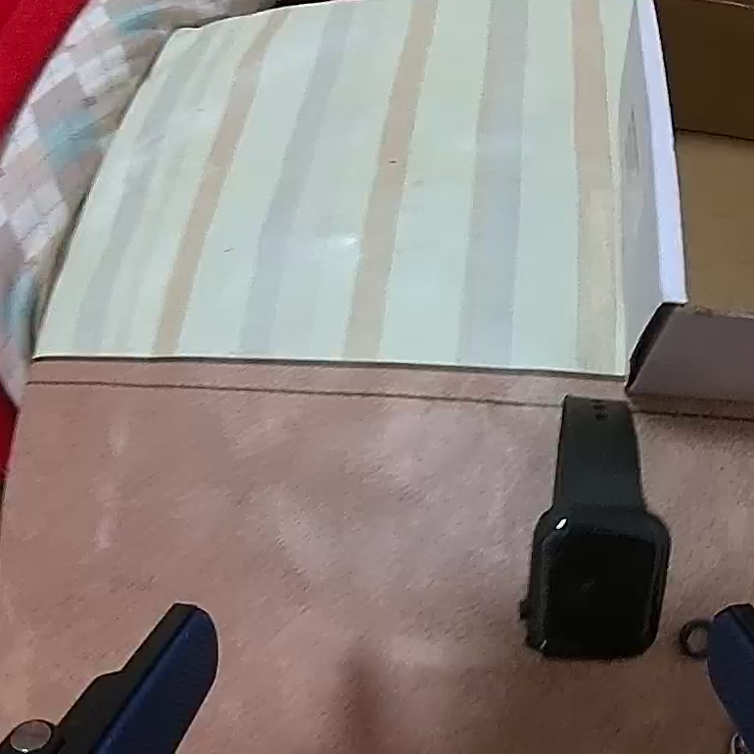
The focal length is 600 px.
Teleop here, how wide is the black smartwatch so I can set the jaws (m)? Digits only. 0.033
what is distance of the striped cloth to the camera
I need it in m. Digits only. 0.225
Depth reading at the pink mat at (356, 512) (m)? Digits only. 0.192
